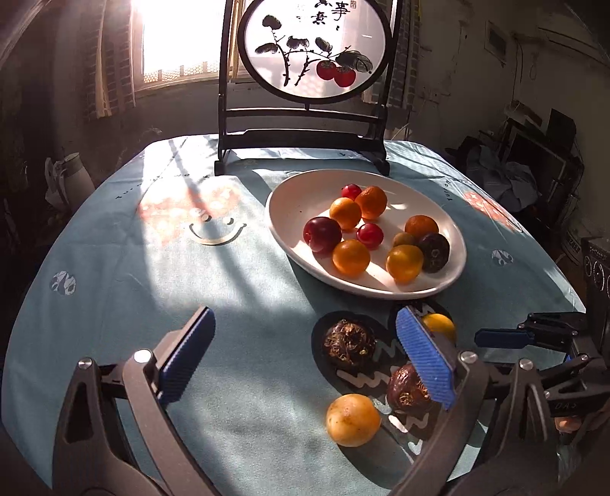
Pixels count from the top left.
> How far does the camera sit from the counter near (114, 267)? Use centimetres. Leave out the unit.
19.9
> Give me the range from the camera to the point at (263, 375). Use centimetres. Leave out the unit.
15.5
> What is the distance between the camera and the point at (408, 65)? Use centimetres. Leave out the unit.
75.3
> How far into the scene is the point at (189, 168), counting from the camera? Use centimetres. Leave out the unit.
40.7
